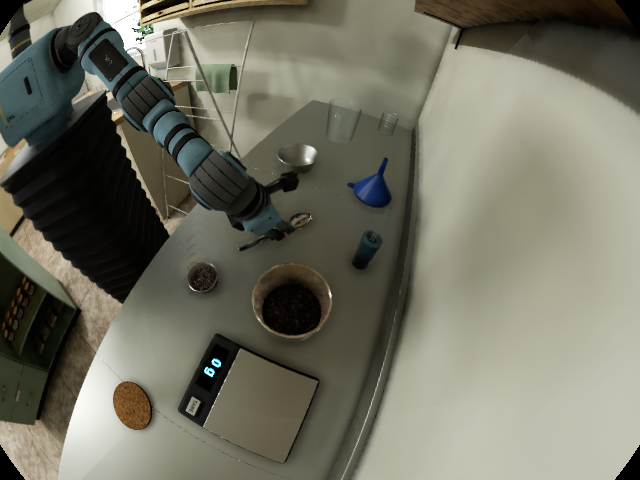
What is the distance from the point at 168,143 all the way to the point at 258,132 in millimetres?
1259

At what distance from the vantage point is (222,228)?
0.51 metres

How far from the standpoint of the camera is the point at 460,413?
129 mm

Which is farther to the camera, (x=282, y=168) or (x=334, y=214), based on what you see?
(x=282, y=168)

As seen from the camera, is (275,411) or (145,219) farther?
(145,219)

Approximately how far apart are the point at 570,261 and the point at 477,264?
12.7 cm

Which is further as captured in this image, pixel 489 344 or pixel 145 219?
pixel 145 219

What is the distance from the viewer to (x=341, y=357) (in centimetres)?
38.1

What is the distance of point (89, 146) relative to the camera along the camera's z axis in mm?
310

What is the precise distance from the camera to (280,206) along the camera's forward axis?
1.869 ft

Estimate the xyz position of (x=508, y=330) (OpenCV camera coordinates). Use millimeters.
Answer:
(149, 71, 128)

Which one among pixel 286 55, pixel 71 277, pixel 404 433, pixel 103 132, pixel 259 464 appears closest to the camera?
pixel 404 433

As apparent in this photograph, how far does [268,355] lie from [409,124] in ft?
3.78

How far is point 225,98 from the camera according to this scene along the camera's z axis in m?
1.20

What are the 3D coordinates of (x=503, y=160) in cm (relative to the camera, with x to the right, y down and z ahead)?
(21.9, -9.5, 20.0)

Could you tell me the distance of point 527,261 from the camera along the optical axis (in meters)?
0.13

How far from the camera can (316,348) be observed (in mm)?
386

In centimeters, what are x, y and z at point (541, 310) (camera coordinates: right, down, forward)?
(15.4, 4.9, 10.1)

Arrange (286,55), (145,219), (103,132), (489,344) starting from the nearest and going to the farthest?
(489,344) < (103,132) < (145,219) < (286,55)

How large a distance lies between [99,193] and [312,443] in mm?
721

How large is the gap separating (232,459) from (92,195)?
64.1 centimetres

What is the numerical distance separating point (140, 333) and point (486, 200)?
0.62 metres

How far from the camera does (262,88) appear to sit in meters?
1.09
